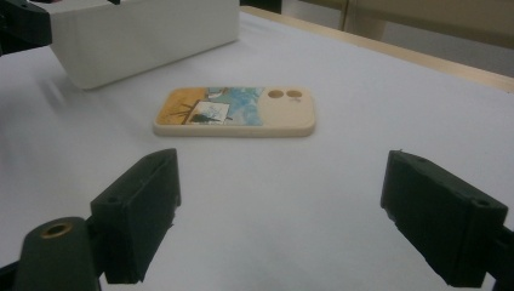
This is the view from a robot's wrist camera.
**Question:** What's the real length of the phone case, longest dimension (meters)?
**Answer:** 0.162

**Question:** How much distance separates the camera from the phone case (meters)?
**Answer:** 0.277

